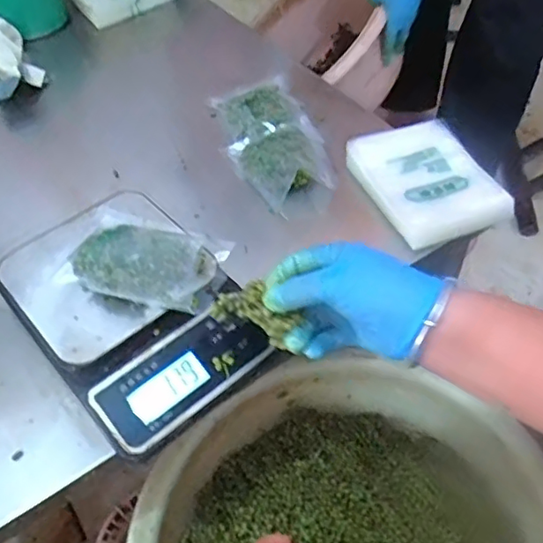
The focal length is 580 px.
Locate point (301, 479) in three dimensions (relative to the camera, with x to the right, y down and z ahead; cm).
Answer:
(3.1, 20.9, 58.3)

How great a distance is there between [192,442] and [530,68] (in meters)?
0.900

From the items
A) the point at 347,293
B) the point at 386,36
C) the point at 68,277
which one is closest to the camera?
the point at 347,293

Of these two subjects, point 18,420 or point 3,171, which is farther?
point 3,171

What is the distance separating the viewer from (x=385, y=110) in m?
1.266

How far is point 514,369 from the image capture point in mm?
344

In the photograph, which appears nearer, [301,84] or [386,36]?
[301,84]

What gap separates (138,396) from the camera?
17.06 inches

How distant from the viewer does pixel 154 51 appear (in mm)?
787

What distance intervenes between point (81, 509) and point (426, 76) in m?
1.021

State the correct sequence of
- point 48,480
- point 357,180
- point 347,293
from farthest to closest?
point 357,180
point 48,480
point 347,293

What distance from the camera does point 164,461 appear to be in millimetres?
543

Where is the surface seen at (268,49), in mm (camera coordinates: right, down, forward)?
(-4, -280, 730)

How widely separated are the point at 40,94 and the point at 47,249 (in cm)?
35.0

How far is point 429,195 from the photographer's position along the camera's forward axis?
1.848ft

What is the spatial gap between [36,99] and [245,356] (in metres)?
0.492

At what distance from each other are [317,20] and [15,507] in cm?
102.1

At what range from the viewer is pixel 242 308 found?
0.411 metres

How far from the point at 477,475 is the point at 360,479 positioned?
4.66 inches

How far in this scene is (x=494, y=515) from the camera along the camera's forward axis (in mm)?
560

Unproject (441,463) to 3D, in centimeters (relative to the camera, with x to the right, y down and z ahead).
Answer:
(17.7, 20.0, 60.5)

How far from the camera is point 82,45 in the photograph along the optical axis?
0.817m

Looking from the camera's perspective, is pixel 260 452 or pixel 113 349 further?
pixel 260 452
